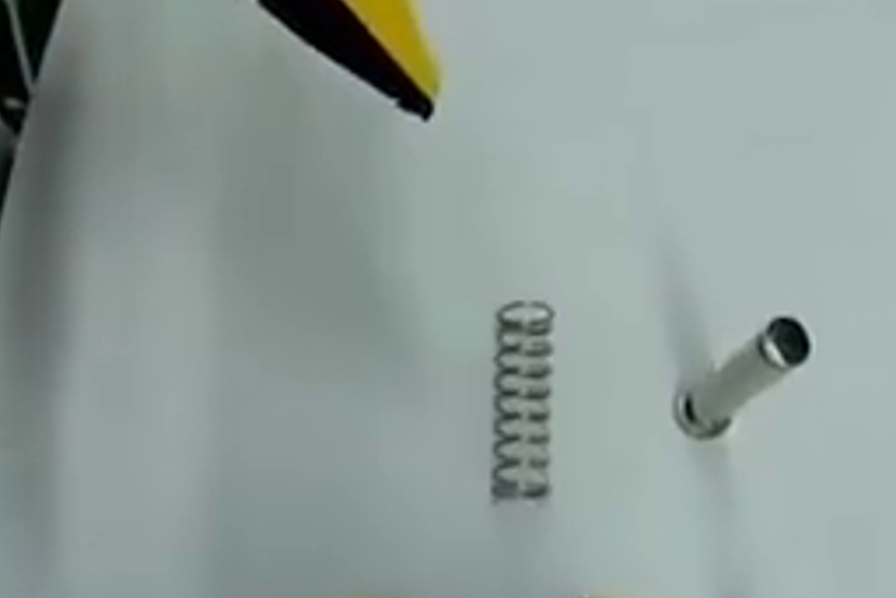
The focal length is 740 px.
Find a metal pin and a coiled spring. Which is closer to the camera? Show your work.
Metal pin: at (771, 354), depth ~ 14.7 cm
Coiled spring: at (523, 319), depth ~ 20.8 cm
Comparison: 14.7 < 20.8
Closer: metal pin
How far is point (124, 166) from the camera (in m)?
0.227
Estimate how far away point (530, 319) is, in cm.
20.8
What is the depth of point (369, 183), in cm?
22.6
